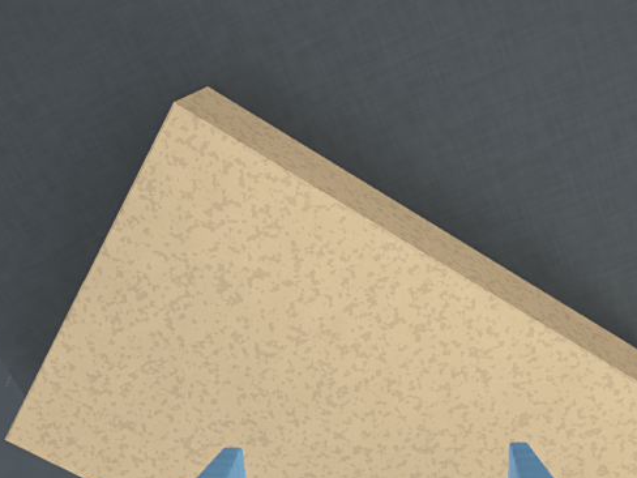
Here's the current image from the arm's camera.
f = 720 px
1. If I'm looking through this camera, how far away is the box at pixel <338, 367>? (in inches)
That's 8.7 inches.
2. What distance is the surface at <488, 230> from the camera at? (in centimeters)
Somewhere near 23.5 centimeters.
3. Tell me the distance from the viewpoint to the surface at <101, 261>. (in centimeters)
Looks like 22.1 centimeters.
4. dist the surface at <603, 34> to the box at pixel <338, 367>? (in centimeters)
~13.0 centimeters
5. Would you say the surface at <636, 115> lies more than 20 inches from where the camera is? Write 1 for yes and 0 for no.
0
